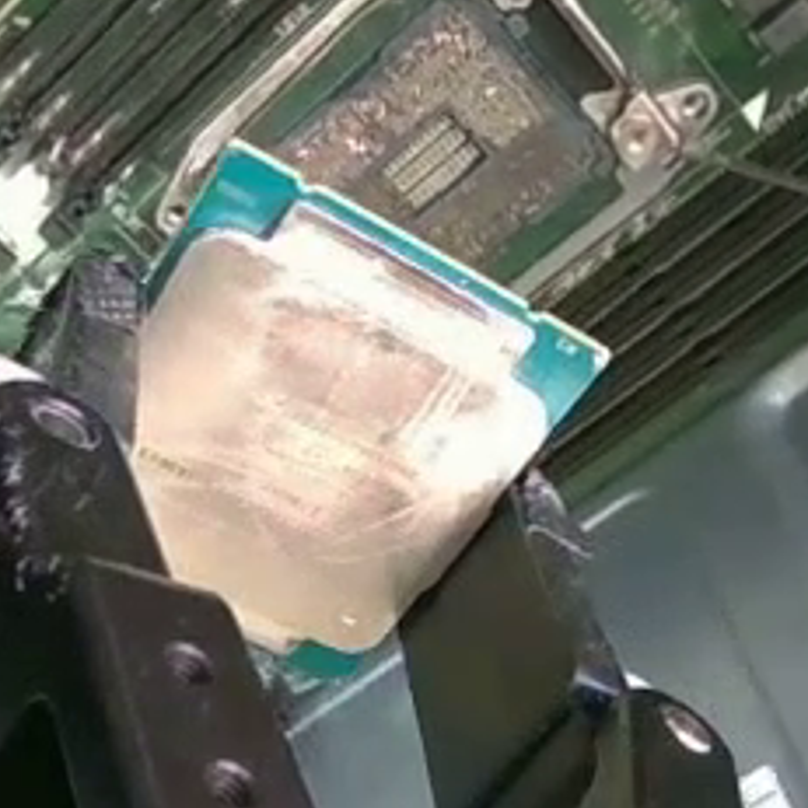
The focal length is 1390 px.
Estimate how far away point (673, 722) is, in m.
0.120
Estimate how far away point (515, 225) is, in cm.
29.6
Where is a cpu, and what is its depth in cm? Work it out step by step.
Position in the image: (341, 452)
Opposite edges: (146, 329), (482, 523)
Size in the image = √((482 - 146)² + (523 - 329)²) = 388 px
True size ≈ 4.1 cm
Distance = focal length × true size / size in the image = 1390 × 4.1 / 388 = 14.7 cm
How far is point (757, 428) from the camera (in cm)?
31.1
